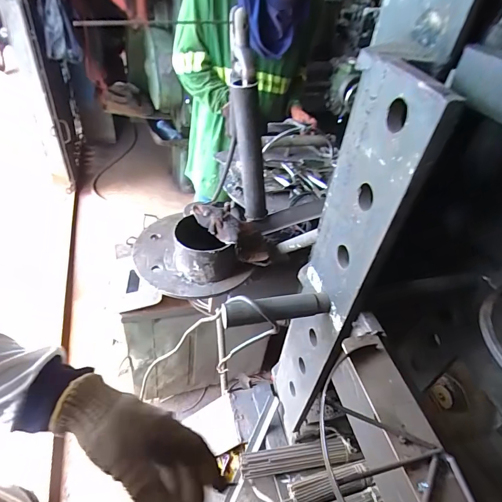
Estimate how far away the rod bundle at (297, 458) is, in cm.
81.7
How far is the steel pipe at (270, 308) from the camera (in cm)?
50.0
